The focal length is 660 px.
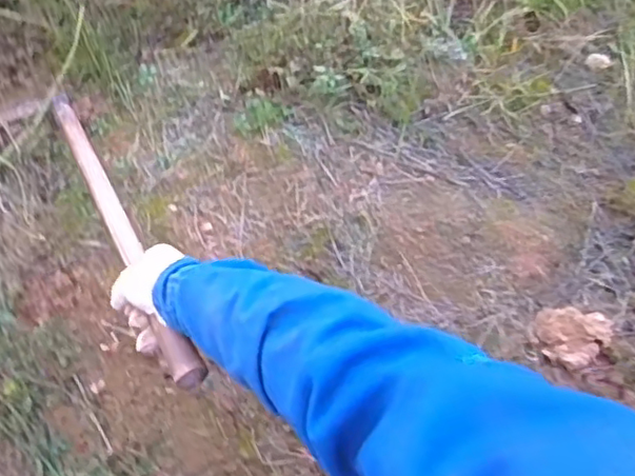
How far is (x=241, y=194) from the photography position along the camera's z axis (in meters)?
0.88

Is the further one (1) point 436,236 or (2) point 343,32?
(2) point 343,32

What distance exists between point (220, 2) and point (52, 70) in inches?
11.33

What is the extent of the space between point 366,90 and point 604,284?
418 mm

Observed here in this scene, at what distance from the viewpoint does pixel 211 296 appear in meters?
0.59

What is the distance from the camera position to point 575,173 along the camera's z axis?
3.074ft

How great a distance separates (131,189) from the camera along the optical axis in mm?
904

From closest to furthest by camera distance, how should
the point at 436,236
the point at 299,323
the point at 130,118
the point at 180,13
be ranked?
the point at 299,323, the point at 436,236, the point at 130,118, the point at 180,13

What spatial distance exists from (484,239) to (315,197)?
226 mm

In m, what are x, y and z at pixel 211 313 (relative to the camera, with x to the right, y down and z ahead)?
(-0.094, 0.066, 0.578)

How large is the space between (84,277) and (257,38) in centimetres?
43.4

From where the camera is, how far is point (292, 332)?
0.53m

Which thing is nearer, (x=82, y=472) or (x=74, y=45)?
(x=82, y=472)

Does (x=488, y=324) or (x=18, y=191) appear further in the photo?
(x=18, y=191)

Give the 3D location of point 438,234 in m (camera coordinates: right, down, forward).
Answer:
(0.155, -0.005, 0.850)

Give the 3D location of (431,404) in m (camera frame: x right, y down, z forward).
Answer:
(0.065, 0.096, 0.381)

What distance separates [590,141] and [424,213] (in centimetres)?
29.3

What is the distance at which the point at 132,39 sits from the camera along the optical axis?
1015 millimetres

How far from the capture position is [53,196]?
903mm

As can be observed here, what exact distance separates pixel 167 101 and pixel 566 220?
23.42 inches

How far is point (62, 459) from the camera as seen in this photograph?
0.77 meters

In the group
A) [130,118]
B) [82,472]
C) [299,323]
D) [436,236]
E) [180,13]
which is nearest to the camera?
[299,323]

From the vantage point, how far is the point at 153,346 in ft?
2.27
